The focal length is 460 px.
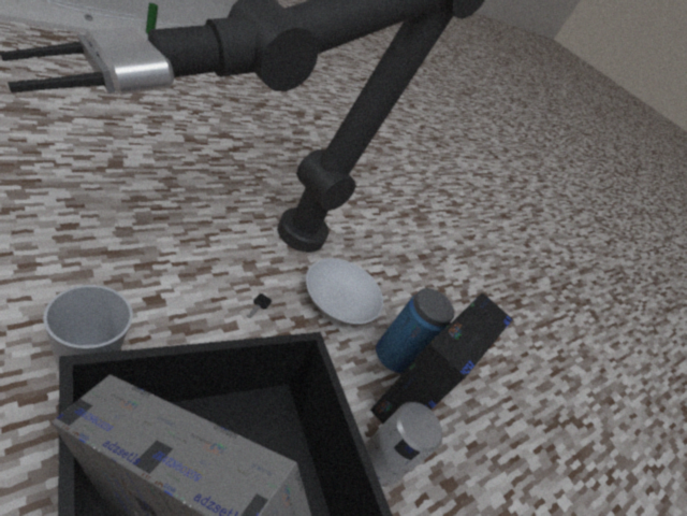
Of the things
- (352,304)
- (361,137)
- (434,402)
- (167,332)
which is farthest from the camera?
(352,304)

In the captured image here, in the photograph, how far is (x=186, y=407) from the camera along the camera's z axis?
595 millimetres

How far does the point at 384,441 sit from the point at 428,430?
5.8 cm

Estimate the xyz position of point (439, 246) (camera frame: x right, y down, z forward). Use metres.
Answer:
(0.233, -0.027, 1.109)

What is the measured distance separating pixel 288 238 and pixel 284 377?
1.009ft

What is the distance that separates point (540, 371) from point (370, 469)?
1.848 ft

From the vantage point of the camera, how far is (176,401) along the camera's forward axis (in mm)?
595

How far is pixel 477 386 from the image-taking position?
2.733 ft

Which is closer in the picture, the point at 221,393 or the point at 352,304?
the point at 221,393

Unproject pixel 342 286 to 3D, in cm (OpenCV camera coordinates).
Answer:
(-0.1, 5.4, 87.1)

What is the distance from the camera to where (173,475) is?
326mm

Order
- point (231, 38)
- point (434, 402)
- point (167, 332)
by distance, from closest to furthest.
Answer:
1. point (231, 38)
2. point (434, 402)
3. point (167, 332)

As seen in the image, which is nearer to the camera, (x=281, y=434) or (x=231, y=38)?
(x=231, y=38)

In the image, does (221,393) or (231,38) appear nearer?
(231,38)

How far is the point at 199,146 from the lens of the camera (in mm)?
1006

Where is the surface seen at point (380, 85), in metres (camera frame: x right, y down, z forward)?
(0.058, -0.271, 0.720)

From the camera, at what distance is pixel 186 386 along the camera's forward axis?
0.575 m

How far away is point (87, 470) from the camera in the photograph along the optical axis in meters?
0.409

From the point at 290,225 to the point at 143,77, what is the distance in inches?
19.05

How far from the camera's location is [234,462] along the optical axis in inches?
12.95

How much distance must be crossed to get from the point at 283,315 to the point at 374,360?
0.171m

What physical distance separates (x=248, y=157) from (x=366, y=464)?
0.752 meters

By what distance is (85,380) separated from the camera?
0.488m
